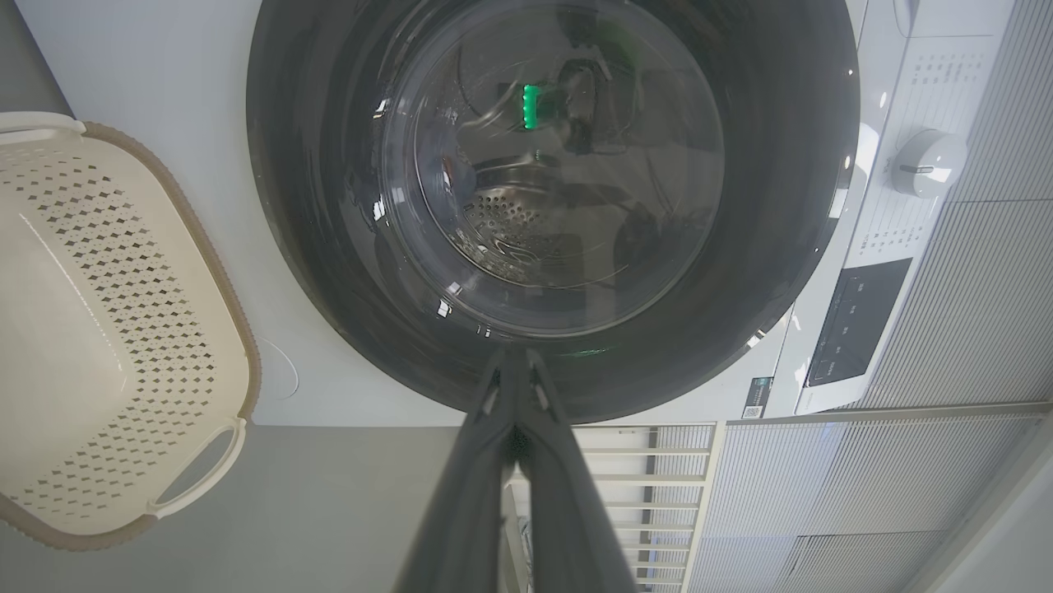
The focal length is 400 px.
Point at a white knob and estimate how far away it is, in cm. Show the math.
Location: (930, 159)
Edges: (920, 197), (938, 131)
Size in the image = √((938 - 920)² + (197 - 131)²) = 68 px
Real size ≈ 5.1 cm
Depth = focal length × real size / size in the image = 400 × 5.1 / 68 = 30.0 cm
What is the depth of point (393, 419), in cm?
48.4
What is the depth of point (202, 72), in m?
0.303
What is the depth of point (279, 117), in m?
0.281
